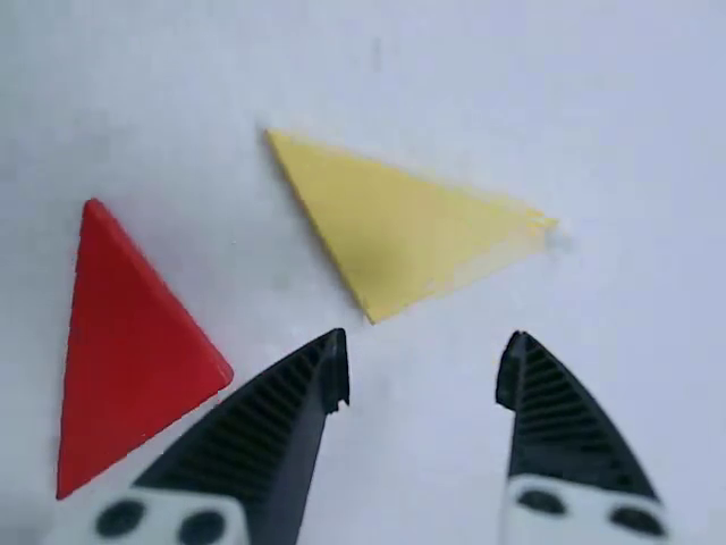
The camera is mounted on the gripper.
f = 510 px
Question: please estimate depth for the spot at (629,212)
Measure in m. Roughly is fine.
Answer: About 0.17 m from the camera.

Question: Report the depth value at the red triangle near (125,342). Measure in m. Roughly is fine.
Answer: Close to 0.16 m.

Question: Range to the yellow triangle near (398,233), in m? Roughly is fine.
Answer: Its depth is about 0.16 m.

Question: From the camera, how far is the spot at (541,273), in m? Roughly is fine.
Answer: Close to 0.17 m.

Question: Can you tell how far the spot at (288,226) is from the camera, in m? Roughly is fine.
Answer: I'd estimate 0.16 m.

